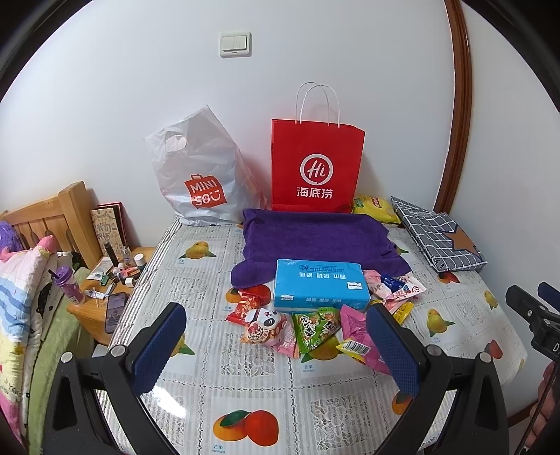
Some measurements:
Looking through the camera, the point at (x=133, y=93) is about 445 mm away.
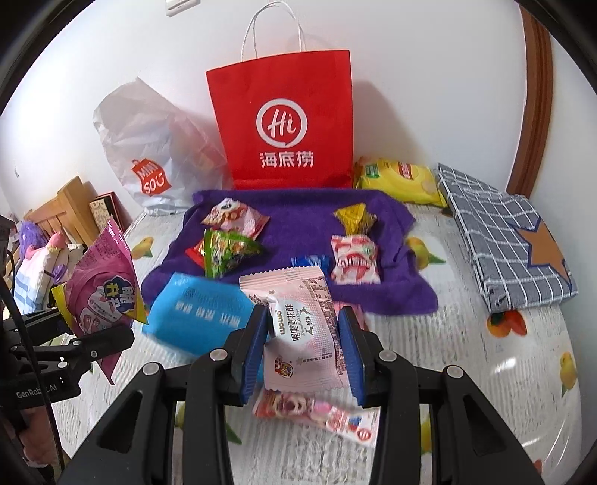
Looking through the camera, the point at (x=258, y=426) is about 173 mm away.
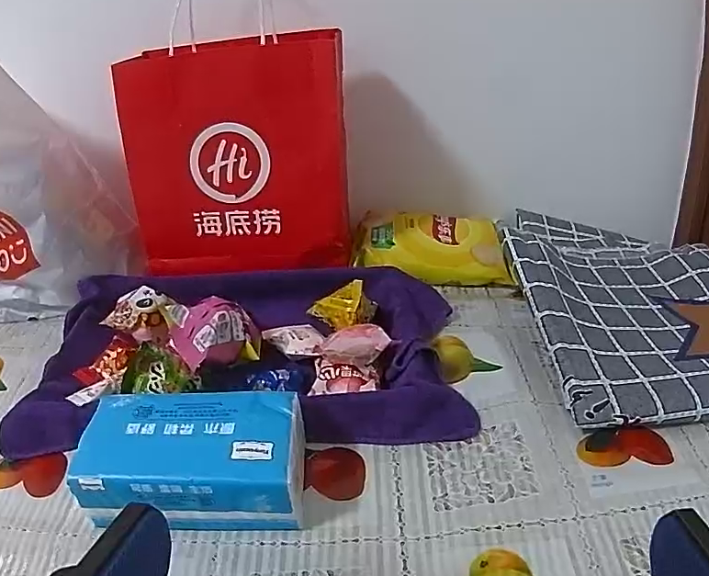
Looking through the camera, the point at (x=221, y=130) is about 533 mm away.
